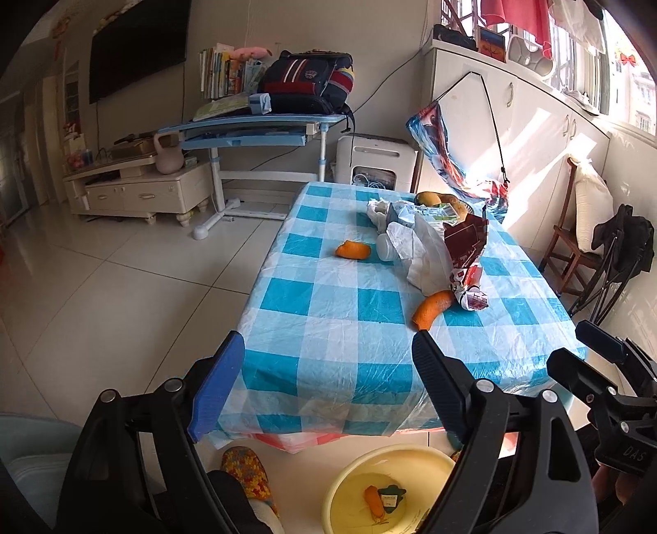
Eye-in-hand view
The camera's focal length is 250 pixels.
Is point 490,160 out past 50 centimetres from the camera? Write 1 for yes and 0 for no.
1
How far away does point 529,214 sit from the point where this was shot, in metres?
About 1.018 metres.
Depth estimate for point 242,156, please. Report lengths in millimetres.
1340 millimetres, roughly.
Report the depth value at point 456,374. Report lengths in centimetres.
It's about 7.6 centimetres away.
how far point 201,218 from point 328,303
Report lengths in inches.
Best guess: 51.7 inches.
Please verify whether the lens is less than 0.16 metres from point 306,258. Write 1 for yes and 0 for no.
0
